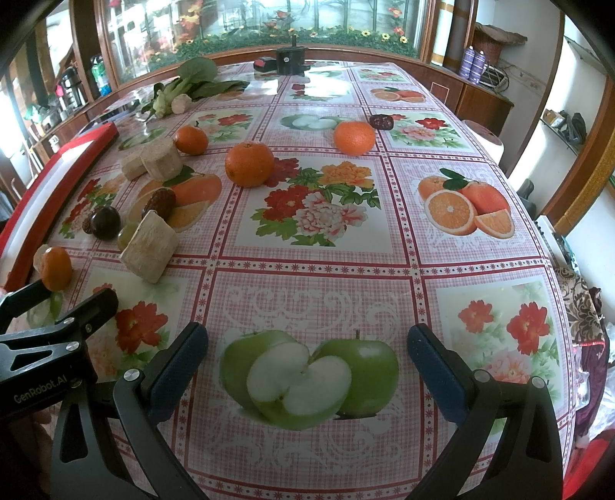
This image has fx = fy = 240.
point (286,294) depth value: 12 centimetres.
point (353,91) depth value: 30 centimetres.
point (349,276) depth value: 13 centimetres.
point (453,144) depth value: 20 centimetres.
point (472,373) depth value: 6 centimetres.
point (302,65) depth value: 35 centimetres.
